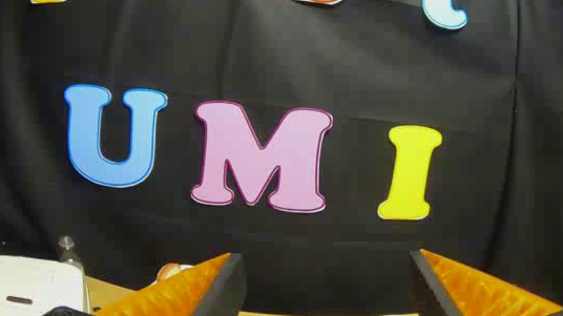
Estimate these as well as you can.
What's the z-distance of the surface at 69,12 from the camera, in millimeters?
~817 millimeters
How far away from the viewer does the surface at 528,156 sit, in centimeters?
~82.8 centimeters
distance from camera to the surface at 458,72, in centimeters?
~88.8 centimeters
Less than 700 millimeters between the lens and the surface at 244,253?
No
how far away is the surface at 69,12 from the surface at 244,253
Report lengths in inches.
~38.7 inches
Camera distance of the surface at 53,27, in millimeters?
~809 millimeters
